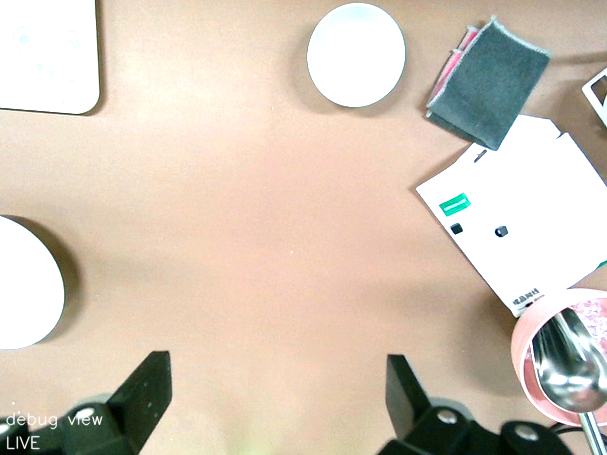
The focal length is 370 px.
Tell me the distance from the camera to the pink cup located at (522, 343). 0.510 metres
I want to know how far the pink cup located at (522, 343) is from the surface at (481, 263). 0.123 metres
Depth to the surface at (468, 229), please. 0.547 metres
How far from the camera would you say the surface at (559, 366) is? 0.520 metres
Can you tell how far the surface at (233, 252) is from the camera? 0.574 metres
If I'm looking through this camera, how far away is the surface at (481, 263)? 0.560 metres
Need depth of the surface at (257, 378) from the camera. 0.622 metres
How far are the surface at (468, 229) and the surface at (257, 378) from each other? 0.420 metres
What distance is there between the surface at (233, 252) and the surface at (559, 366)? 0.504 metres
